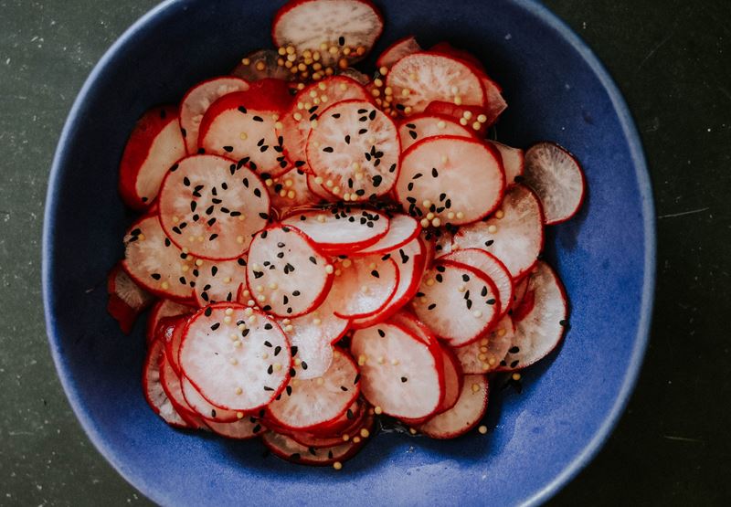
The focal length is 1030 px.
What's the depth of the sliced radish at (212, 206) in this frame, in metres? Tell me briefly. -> Approximately 0.301 meters.
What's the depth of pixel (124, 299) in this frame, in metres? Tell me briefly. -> Approximately 0.302 meters.
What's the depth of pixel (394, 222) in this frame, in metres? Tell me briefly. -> Approximately 0.295 meters.
